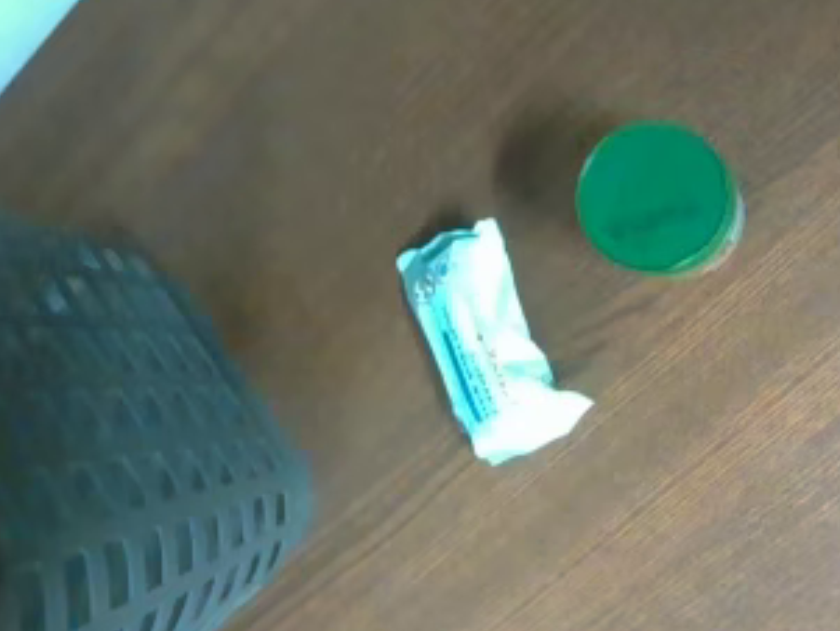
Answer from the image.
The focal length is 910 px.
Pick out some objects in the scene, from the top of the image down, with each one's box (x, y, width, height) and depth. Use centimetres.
1. green lid jar: [575, 120, 170, 156]; 39.2 cm
2. white blue packet: [396, 221, 196, 245]; 46.2 cm

